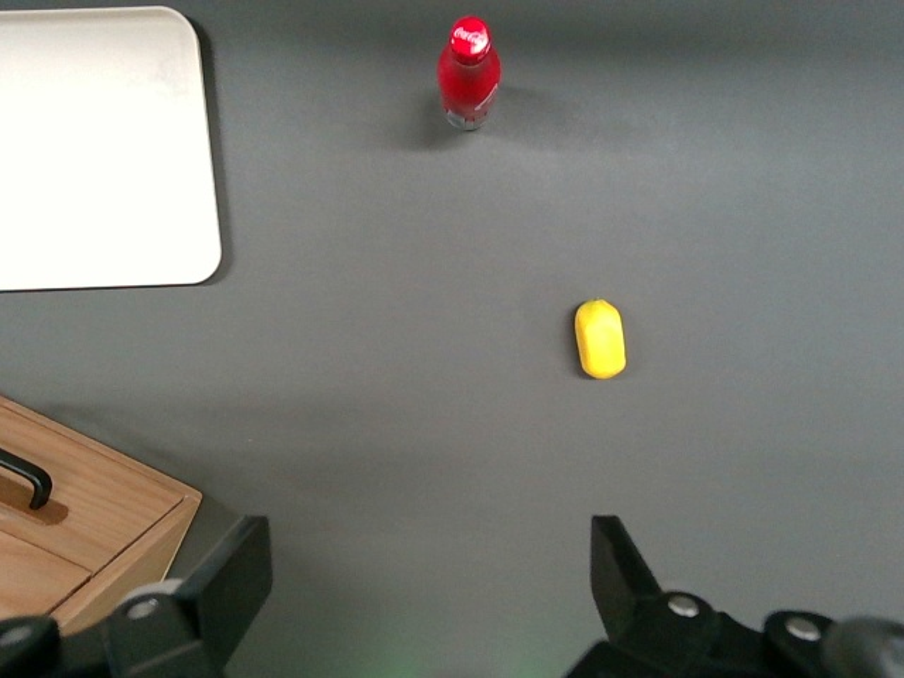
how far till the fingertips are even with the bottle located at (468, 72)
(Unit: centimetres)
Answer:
27.2 centimetres more.
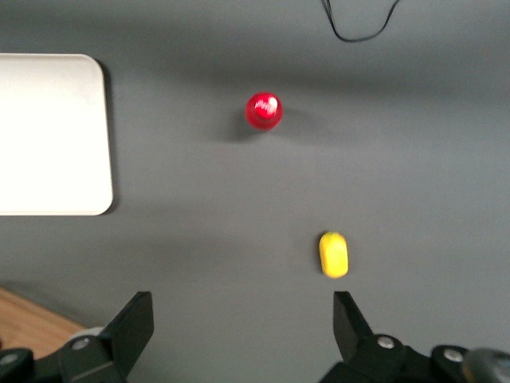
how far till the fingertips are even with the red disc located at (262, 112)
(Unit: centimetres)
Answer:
22.2 centimetres more.
